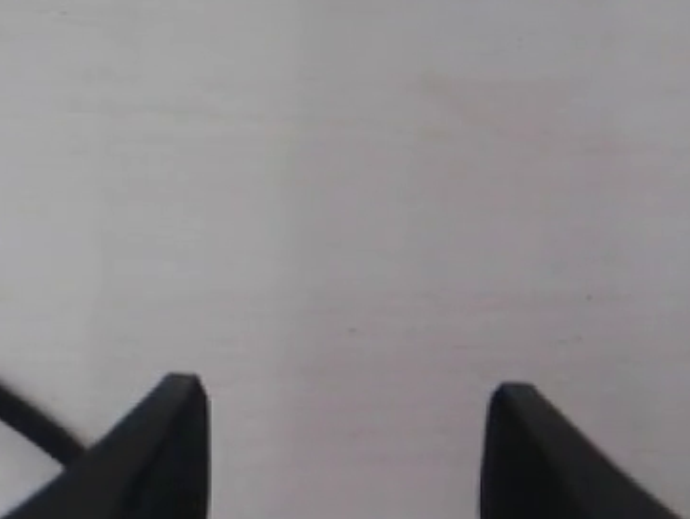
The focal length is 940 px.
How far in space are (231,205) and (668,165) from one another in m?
0.119

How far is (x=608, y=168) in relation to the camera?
0.837 ft

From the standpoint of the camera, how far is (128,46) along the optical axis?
23.5cm

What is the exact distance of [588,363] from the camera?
25.2cm

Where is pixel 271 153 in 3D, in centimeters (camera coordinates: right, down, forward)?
(-1.9, -2.7, 24.0)

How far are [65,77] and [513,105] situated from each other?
0.117 metres

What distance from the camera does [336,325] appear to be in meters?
0.242

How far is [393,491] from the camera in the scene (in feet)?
0.795

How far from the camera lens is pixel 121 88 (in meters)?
0.235

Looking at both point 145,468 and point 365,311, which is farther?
point 365,311

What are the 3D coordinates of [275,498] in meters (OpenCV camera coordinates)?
(-0.017, 0.059, 0.237)

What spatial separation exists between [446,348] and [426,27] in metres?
0.085

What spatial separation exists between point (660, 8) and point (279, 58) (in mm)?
107

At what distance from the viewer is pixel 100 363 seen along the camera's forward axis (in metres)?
0.232

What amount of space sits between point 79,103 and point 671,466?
18.0cm

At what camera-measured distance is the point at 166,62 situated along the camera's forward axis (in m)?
0.237

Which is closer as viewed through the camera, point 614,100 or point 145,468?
point 145,468

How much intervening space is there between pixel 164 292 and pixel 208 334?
15 mm

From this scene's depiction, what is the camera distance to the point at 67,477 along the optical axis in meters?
0.091

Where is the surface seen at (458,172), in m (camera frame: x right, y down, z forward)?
(0.030, -0.023, 0.248)

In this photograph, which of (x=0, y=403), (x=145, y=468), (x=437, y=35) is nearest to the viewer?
(x=145, y=468)

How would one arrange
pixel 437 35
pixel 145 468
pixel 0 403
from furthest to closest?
pixel 437 35
pixel 0 403
pixel 145 468
